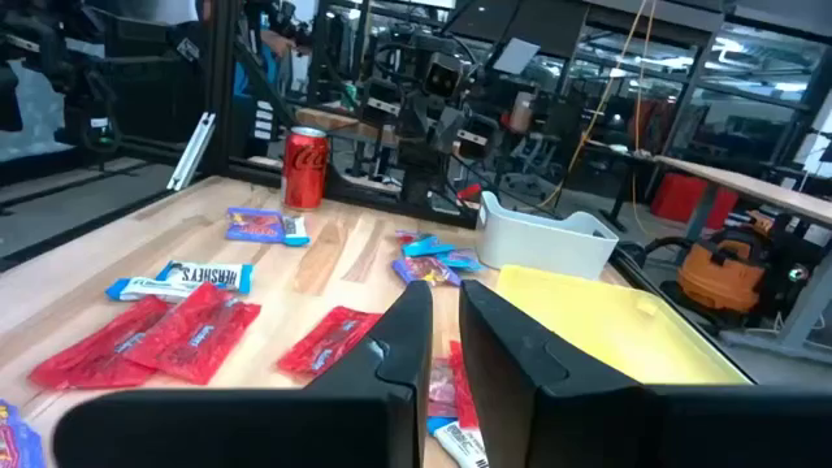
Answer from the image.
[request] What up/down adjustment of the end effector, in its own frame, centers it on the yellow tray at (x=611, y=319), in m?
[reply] 0.202 metres down
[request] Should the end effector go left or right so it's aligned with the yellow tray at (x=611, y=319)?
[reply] right
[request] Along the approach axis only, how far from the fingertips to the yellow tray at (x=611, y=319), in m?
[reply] 0.315 metres
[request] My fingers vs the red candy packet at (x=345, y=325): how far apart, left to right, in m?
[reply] 0.077 metres left
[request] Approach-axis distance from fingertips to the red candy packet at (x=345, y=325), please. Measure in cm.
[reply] 24.9 centimetres
